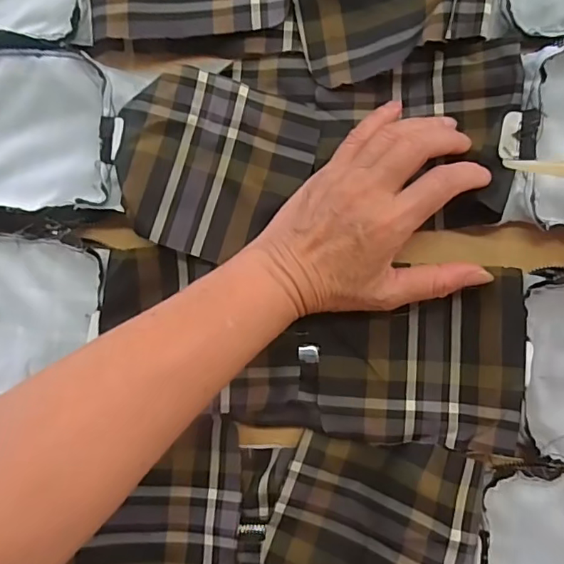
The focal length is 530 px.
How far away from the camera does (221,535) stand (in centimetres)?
35.9

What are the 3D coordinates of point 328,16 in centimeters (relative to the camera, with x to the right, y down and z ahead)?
(3.1, -17.4, 33.6)

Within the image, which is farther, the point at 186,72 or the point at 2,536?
the point at 186,72

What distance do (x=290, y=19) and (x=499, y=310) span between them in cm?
23.2

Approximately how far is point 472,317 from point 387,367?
6.4 centimetres

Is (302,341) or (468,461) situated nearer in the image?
(468,461)

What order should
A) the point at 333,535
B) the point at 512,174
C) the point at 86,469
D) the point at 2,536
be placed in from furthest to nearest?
the point at 333,535 > the point at 512,174 > the point at 86,469 > the point at 2,536

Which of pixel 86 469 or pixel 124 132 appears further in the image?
pixel 124 132

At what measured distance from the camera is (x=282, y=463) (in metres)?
0.355

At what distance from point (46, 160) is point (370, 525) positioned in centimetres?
32.5

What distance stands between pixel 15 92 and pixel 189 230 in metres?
0.156

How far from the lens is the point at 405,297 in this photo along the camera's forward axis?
1.035ft

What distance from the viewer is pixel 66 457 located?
8.50 inches

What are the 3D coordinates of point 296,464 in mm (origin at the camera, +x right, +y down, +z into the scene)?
(11, 119, 351)

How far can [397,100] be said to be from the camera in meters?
0.335

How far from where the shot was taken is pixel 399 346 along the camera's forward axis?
34.3 cm

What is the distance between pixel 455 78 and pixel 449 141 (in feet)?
0.162

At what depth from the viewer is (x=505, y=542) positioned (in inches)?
12.71

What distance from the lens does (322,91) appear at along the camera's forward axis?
34.4 cm

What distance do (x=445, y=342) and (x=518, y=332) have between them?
4.5cm

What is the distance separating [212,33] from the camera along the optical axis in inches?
13.53

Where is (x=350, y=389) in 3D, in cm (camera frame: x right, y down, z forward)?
(4.5, 7.0, 34.6)

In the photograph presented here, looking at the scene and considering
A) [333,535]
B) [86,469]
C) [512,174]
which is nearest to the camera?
[86,469]
